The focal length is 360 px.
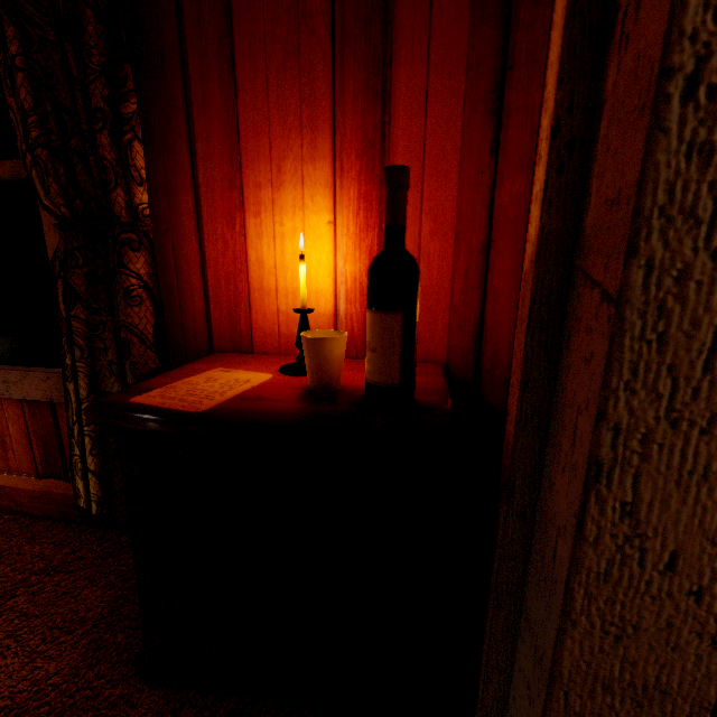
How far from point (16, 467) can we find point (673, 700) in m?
2.23

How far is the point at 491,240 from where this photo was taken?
1.04 meters

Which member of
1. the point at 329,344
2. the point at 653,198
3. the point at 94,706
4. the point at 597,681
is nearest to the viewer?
the point at 653,198

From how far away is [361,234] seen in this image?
1102 mm

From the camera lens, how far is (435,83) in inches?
38.4

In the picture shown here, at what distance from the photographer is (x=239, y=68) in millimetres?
1049

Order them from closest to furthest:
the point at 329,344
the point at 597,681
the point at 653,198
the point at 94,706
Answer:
the point at 653,198 < the point at 597,681 < the point at 329,344 < the point at 94,706

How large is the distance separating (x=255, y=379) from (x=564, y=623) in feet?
2.59

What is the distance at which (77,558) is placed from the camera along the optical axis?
1408 millimetres

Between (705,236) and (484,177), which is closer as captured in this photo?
(705,236)

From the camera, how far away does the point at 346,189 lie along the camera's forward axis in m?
1.08

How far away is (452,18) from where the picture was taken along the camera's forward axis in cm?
94

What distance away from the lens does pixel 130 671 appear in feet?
3.33

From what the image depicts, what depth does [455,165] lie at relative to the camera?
101 centimetres

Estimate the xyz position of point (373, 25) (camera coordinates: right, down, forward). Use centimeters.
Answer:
(4, -90, 97)

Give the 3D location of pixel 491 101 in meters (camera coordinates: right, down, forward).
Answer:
(0.36, -0.69, 0.96)

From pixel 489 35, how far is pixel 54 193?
1287 mm

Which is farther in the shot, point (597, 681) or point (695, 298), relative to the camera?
point (597, 681)

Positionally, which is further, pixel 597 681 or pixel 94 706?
pixel 94 706

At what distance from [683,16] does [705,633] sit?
0.75 meters

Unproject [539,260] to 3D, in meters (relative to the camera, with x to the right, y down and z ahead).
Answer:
(0.28, -0.15, 0.56)

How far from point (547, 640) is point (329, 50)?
1.43m

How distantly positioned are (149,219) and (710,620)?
4.92 ft
